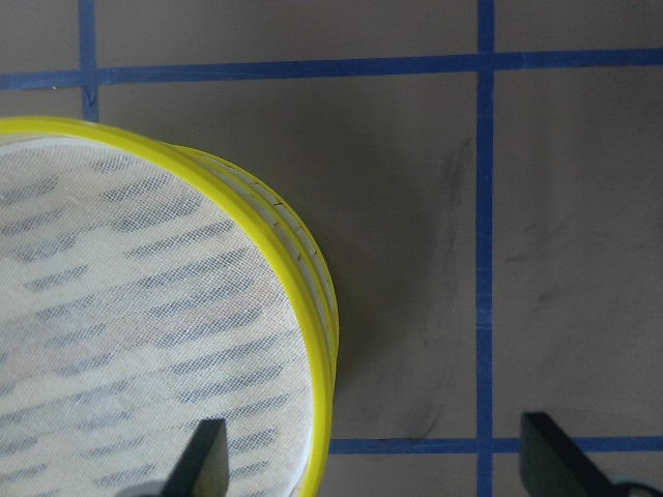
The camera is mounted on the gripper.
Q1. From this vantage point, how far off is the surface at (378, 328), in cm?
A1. 30.1 cm

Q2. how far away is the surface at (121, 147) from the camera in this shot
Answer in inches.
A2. 6.7 in

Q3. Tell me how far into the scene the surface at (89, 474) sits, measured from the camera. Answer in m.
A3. 0.223 m

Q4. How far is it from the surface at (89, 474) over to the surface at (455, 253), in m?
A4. 0.227 m

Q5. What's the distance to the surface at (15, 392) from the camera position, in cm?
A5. 22.2 cm

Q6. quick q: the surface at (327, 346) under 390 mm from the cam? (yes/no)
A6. yes

